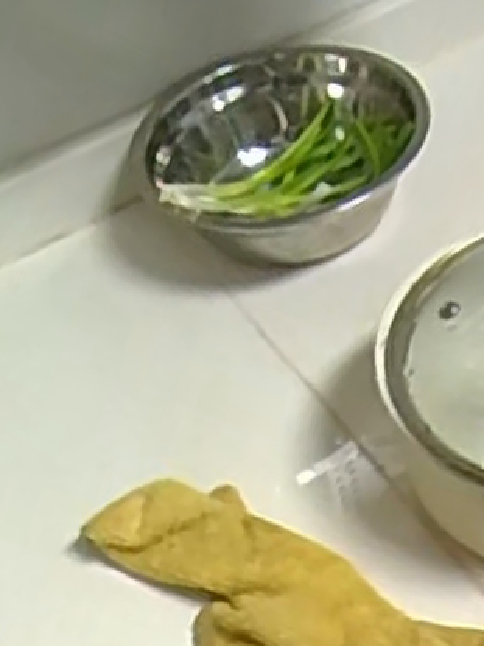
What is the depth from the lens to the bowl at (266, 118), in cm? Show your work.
Edge pixels: (132, 147), (423, 147)
Real size parallel to the image plane ≈ 17.7 cm
Size in the image = 423 − 132 = 291 px
Focal length ≈ 1130 px
Depth = focal length × real size ÷ size in the image = 1130 × 17.7 ÷ 291 = 68.7 cm
